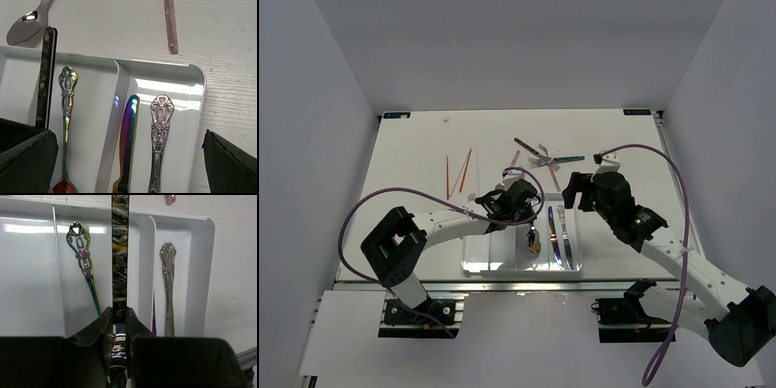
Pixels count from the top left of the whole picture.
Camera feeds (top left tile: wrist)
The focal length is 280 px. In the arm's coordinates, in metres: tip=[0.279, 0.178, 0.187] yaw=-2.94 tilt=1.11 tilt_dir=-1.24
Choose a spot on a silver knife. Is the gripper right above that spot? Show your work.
Silver knife: at (155, 160)
Where the gripper would land: (176, 152)
Gap right in the image ≈ -0.023 m
Gap up in the image ≈ -0.010 m
Image right, in the arm's axes = (cos(yaw), sin(yaw)) = (cos(-2.94), sin(-2.94)) = (-0.980, -0.200)
Image up, in the arm's axes = (-sin(yaw), cos(yaw)) = (0.200, -0.980)
Move = gap right × image right + gap up × image up = -0.023 × (-0.980, -0.200) + (-0.010) × (0.200, -0.980) = (0.021, 0.014) m
Goal = tip + move = (0.279, 0.178) + (0.021, 0.014) = (0.300, 0.192) m
Length of the move = √(0.021² + 0.014²) = 0.025 m
Lined up (within 0.02 m)? 0.025 ≥ 0.02, so no
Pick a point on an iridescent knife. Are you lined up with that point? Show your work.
Iridescent knife: at (124, 174)
Where the gripper would land: (176, 152)
Gap right in the image ≈ -0.059 m
Gap up in the image ≈ -0.025 m
Image right, in the arm's axes = (cos(yaw), sin(yaw)) = (cos(-2.94), sin(-2.94)) = (-0.980, -0.200)
Image up, in the arm's axes = (-sin(yaw), cos(yaw)) = (0.200, -0.980)
Move = gap right × image right + gap up × image up = -0.059 × (-0.980, -0.200) + (-0.025) × (0.200, -0.980) = (0.053, 0.036) m
Goal = tip + move = (0.279, 0.178) + (0.053, 0.036) = (0.332, 0.214) m
Length of the move = √(0.053² + 0.036²) = 0.064 m
Lined up (within 0.02 m)? 0.064 ≥ 0.02, so no
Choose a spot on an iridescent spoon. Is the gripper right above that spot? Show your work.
Iridescent spoon: at (63, 168)
Where the gripper would land: (176, 152)
Gap right in the image ≈ -0.134 m
Gap up in the image ≈ -0.018 m
Image right, in the arm's axes = (cos(yaw), sin(yaw)) = (cos(-2.94), sin(-2.94)) = (-0.980, -0.200)
Image up, in the arm's axes = (-sin(yaw), cos(yaw)) = (0.200, -0.980)
Move = gap right × image right + gap up × image up = -0.134 × (-0.980, -0.200) + (-0.018) × (0.200, -0.980) = (0.128, 0.044) m
Goal = tip + move = (0.279, 0.178) + (0.128, 0.044) = (0.407, 0.222) m
Length of the move = √(0.128² + 0.044²) = 0.135 m
Lined up (within 0.02 m)? 0.135 ≥ 0.02, so no
